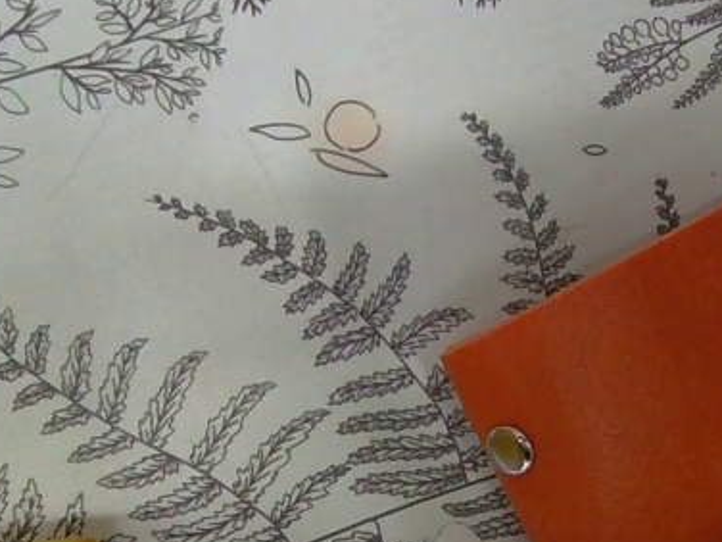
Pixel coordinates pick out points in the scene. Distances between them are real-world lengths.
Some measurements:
Checking: how far is pixel column 68, row 225 from pixel column 10, row 18? Roughly is fine.
Answer: approx 29 millimeters
How far off is pixel column 256, row 316 from pixel column 532, row 527? Roughly is fine.
Answer: About 45 millimeters, straight-line.
Is pixel column 532, row 527 less than 50 millimeters away from where the picture was taken?
Answer: no
